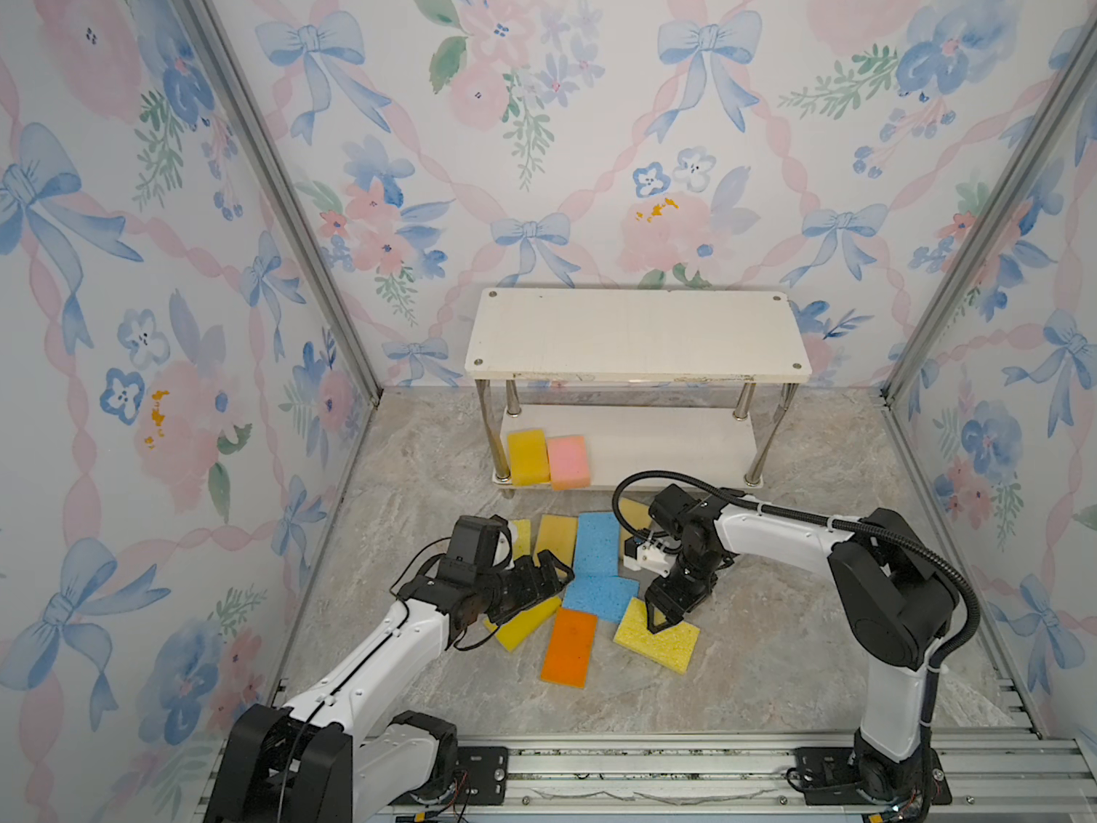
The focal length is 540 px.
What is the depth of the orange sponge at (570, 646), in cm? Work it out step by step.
Edge pixels: (562, 682), (577, 610)
Actual size ≈ 11.4 cm
Size in pixels = √((577 − 562)² + (682 − 610)²) = 74 px
Distance = focal length × actual size ÷ size in pixels = 540 × 11.4 ÷ 74 = 83.2 cm
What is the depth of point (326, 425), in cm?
108.1
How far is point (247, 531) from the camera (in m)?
0.828
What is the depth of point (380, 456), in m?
1.115
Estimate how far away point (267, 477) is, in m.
0.894
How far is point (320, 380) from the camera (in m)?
1.064
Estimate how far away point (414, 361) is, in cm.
121.1
